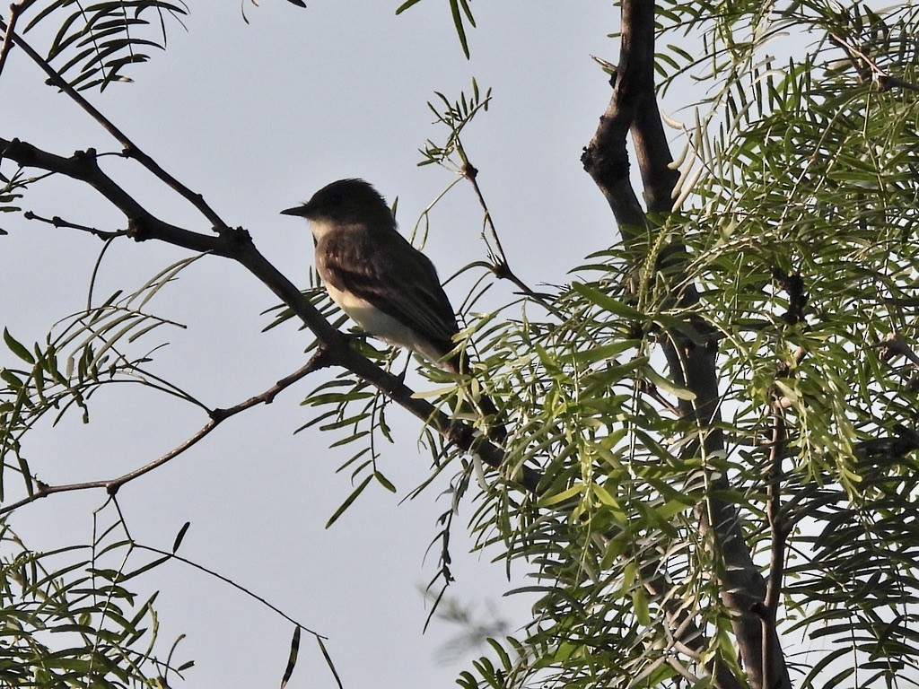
The thin twig at (231,583) appears at a camera distance of 0.809 metres.
